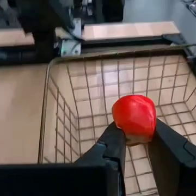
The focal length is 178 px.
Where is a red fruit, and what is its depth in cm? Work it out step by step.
Position in the image: (134, 115)
Edge pixels: (130, 95), (140, 142)
Span in the image = √((140 − 130)² + (142 − 95)²) = 48 px
Actual span ≈ 2.6 cm
Depth = focal length × actual span ÷ span in the image = 178 × 2.6 ÷ 48 = 9.6 cm
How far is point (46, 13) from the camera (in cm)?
38.7
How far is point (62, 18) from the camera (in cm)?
44.3
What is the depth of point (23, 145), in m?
0.320
